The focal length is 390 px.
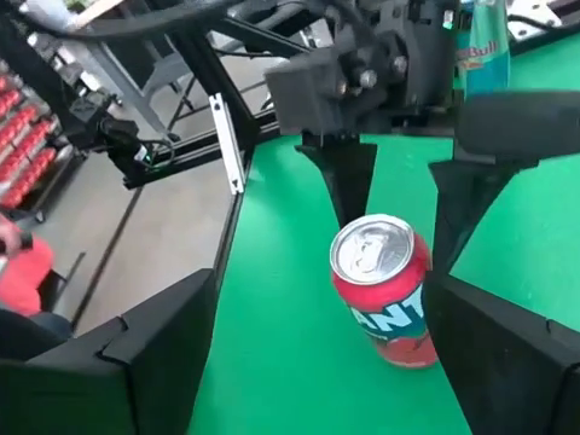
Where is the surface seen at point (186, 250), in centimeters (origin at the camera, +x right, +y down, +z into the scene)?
(-50.5, 16.3, 190.1)

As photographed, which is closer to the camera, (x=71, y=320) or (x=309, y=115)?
(x=309, y=115)

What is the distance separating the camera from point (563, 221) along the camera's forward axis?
1.087ft

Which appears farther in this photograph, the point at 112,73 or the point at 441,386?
the point at 112,73

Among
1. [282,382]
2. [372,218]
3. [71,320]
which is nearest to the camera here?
[372,218]

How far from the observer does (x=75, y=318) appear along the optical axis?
1.901 meters

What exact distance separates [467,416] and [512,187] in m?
0.347

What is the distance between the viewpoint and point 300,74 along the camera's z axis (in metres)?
0.203

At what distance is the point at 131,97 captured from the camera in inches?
105.43

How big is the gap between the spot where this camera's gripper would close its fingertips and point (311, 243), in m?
0.334

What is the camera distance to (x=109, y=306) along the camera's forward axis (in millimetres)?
1857

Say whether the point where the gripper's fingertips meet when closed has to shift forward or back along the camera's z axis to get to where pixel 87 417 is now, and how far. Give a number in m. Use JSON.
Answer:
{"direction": "back", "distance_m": 0.060}

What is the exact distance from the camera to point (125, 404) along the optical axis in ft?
0.192

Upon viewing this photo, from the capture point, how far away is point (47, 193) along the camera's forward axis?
2.922 m

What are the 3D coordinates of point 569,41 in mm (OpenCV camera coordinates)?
(344, -216, 481)

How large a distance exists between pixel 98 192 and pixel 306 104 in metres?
2.973

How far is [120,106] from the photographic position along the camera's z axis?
351.0cm

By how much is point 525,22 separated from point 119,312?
1.834m

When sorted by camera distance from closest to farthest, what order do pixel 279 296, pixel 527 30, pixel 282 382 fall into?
pixel 282 382, pixel 279 296, pixel 527 30

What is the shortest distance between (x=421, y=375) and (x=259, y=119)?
0.478 metres

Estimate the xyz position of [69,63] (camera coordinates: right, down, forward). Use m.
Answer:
(-1.889, -1.318, 3.295)

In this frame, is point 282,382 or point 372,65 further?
point 282,382

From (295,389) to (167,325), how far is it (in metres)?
0.290

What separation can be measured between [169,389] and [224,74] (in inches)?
21.99

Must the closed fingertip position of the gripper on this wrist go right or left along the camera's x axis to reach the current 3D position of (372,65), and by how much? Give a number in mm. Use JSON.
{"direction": "right", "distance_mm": 32}

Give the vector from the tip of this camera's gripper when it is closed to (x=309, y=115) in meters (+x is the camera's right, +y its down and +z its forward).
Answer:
(0.002, -0.075, 0.105)

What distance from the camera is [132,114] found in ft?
11.177
